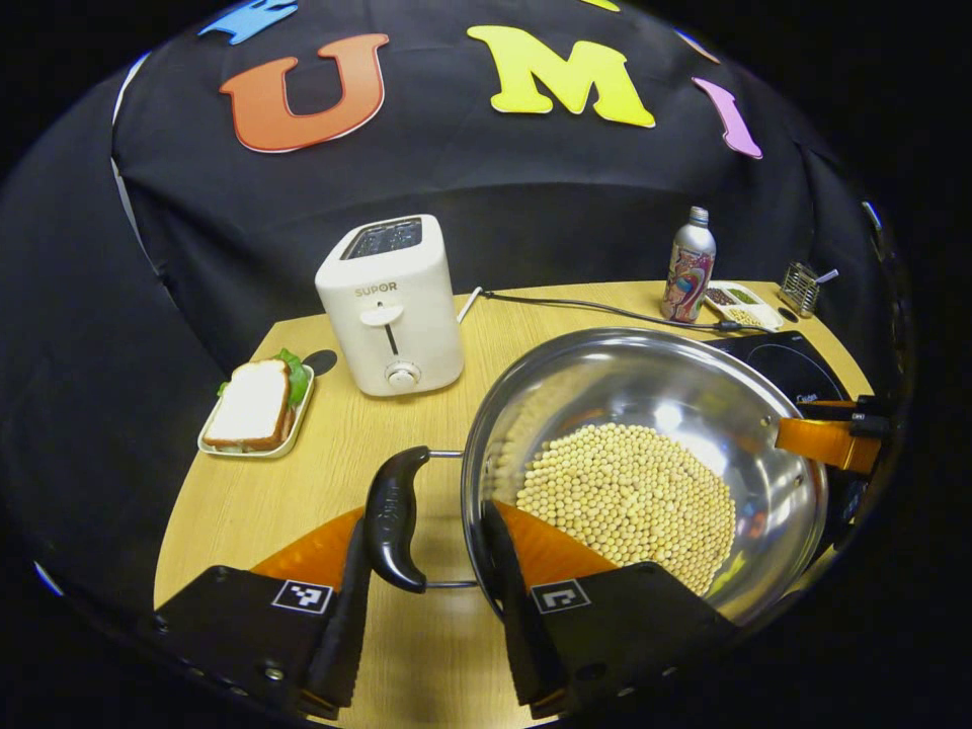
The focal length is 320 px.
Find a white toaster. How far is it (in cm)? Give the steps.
Position in the image: (393, 303)
Edges: (329, 321), (453, 296)
Size in pixels = √((453 - 329)² + (321 - 296)²) = 126 px
Actual size ≈ 11.2 cm
Distance = focal length × actual size / size in pixels = 320 × 11.2 / 126 = 28.4 cm
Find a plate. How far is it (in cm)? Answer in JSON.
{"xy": [271, 454], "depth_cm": 27.3}
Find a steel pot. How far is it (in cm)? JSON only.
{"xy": [656, 390], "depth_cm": 21.8}
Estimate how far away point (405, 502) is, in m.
0.127
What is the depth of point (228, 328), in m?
0.549
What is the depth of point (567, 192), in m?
0.471
